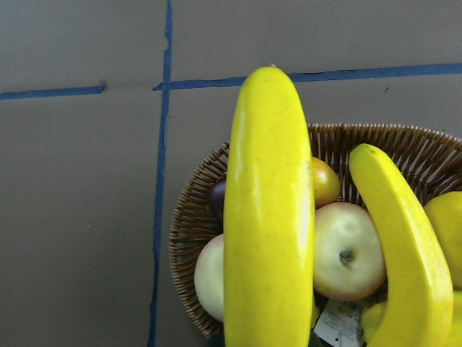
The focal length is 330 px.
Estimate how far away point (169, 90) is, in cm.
39.9
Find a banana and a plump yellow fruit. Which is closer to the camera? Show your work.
Banana: pixel (268, 224), depth ≈ 12.1 cm
Plump yellow fruit: pixel (326, 183), depth ≈ 29.2 cm
Compare the depths: 12.1 < 29.2
Closer: banana
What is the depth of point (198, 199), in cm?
34.1
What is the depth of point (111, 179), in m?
0.410
